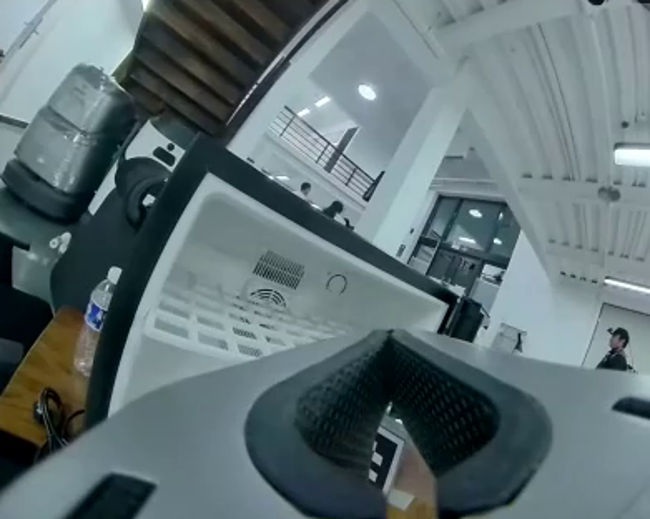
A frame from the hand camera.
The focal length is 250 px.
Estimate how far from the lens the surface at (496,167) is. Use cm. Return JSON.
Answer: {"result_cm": 201.7}
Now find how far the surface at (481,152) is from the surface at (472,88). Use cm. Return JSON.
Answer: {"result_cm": 68.4}
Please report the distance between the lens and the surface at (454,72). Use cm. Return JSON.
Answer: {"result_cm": 134.6}
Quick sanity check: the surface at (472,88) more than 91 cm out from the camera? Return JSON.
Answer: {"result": true}
